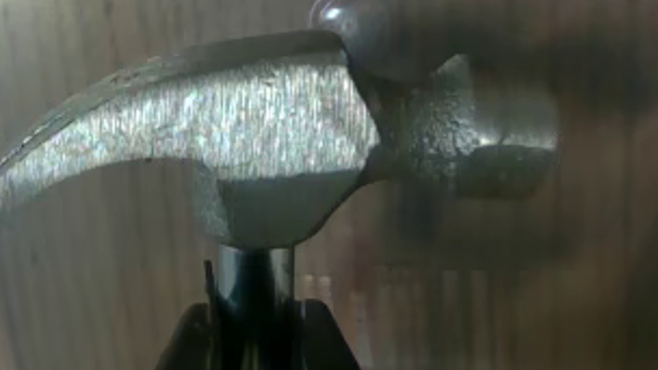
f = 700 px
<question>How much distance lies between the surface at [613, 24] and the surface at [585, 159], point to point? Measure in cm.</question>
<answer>2.1 centimeters</answer>
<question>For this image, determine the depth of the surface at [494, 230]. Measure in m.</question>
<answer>0.121 meters</answer>
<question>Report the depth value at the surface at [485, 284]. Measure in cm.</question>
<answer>12.5 centimeters</answer>
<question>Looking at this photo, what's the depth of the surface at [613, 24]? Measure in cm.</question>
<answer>10.5 centimeters</answer>
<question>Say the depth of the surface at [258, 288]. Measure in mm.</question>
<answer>87 millimeters</answer>
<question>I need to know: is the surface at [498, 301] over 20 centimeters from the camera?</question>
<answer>no</answer>
